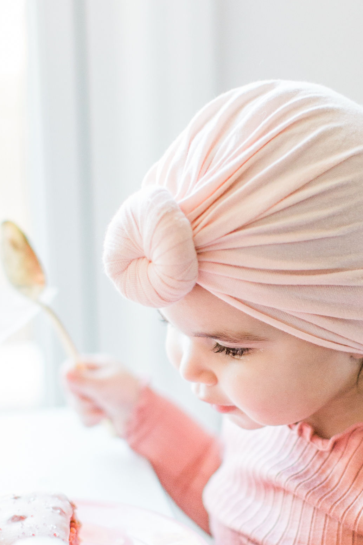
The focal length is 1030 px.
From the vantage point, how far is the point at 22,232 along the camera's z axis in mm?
1058

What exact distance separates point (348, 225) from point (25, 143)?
74 cm

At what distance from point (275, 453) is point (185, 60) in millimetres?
523

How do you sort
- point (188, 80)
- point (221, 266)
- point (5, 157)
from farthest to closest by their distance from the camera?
point (5, 157), point (188, 80), point (221, 266)

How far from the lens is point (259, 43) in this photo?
50.8 inches

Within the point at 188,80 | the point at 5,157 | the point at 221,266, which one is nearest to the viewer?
the point at 221,266

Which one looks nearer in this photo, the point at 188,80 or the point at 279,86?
the point at 279,86

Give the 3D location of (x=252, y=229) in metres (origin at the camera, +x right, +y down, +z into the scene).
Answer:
(0.05, -0.03, 0.72)

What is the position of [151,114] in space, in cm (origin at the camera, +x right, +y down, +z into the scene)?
(-3, -18, 125)

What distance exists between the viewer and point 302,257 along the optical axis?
73 centimetres

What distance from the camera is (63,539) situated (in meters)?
0.73

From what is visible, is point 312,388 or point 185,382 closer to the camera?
point 312,388

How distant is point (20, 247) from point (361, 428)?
15.9 inches

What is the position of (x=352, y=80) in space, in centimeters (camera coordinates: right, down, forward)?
(21, -24, 132)

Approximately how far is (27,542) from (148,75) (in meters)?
0.79

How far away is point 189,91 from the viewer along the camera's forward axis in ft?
4.10

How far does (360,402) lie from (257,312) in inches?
6.7

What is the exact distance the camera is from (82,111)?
1.28 metres

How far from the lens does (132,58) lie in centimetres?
125

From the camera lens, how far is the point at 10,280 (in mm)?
1052

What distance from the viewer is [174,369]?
4.22ft

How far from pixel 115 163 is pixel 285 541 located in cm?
56

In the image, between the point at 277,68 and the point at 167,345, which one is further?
the point at 277,68
